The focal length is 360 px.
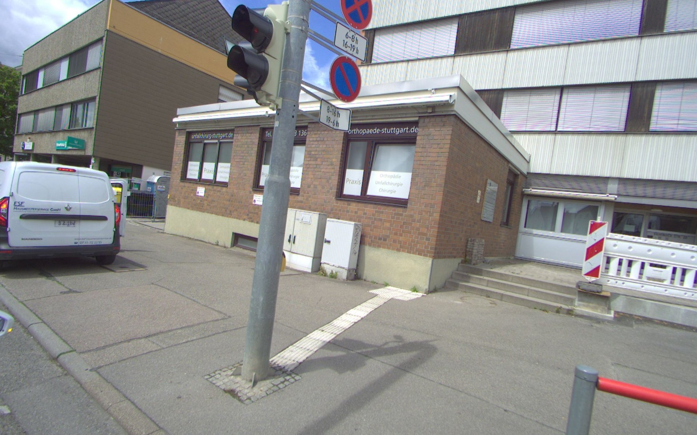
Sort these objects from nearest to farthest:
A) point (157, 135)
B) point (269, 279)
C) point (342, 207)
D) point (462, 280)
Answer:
point (269, 279) < point (462, 280) < point (342, 207) < point (157, 135)

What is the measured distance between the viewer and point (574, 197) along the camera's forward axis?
11.8m

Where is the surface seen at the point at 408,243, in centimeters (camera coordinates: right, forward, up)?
(123, 755, -33)

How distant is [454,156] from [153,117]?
19567 millimetres

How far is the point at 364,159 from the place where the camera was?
28.5ft

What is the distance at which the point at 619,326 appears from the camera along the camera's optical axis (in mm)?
6007

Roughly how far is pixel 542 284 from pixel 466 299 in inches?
65.3

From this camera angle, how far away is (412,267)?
7.46m

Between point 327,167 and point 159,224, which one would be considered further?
point 159,224

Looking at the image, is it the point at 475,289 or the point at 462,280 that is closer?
the point at 475,289

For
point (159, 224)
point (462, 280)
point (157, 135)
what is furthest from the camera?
point (157, 135)

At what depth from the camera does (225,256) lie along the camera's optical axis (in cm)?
982

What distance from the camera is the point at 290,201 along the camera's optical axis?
3092 millimetres

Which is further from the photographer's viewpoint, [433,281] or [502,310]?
[433,281]

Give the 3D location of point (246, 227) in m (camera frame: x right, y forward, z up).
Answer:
(-3.13, 10.83, 0.01)

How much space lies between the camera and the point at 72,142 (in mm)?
18751

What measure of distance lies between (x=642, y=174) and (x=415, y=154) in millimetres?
8545

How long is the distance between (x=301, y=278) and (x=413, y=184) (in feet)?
10.1

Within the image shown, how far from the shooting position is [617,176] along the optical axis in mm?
11589

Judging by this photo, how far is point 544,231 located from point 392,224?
753 cm

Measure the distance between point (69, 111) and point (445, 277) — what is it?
24769mm

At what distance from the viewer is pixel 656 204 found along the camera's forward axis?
35.7 ft

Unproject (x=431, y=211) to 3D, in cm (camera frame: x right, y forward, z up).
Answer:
(165, 729, 30)
